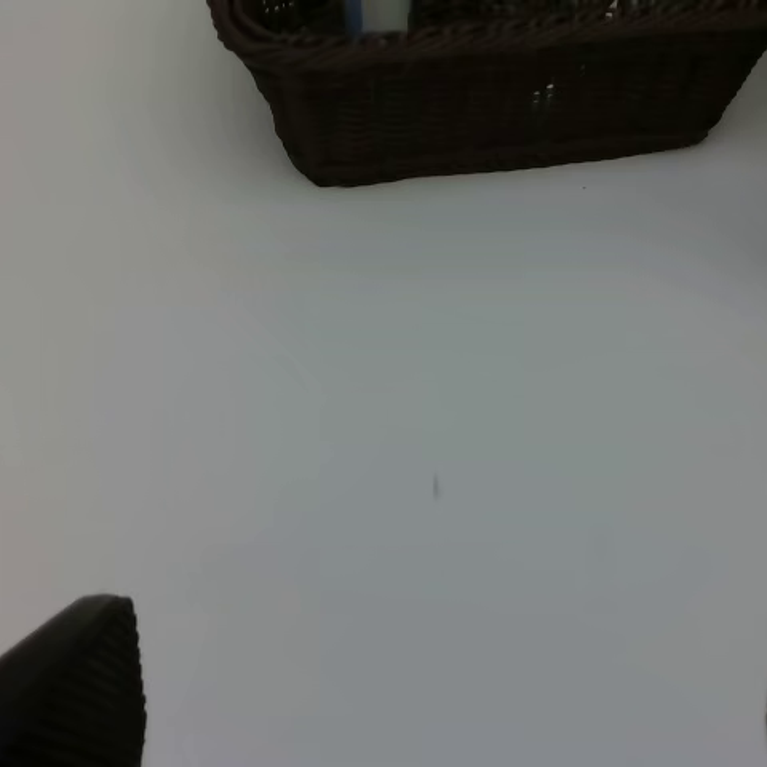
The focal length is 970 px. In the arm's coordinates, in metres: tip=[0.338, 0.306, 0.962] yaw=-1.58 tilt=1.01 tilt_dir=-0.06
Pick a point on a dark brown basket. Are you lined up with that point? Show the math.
Dark brown basket: pixel (494, 83)
Where the gripper would land if lowered vertically: below the image
Gap right in the image: about 0.046 m
Gap up in the image: about 0.352 m
Image right, in the arm's axes = (cos(yaw), sin(yaw)) = (cos(-1.58), sin(-1.58)) = (-0.009, -1.000)
Image up, in the arm's axes = (-sin(yaw), cos(yaw)) = (1.000, -0.009)
Move = gap right * image right + gap up * image up = 0.046 * (-0.009, -1.000) + 0.352 * (1.000, -0.009) = (0.352, -0.049) m
Target = tip + move = (0.338, 0.306) + (0.352, -0.049) = (0.690, 0.257) m
Distance to move = sqrt(0.352^2 + (-0.049)^2) = 0.355 m
Lined up (within 0.02 m)? 0.355 >= 0.02, so no
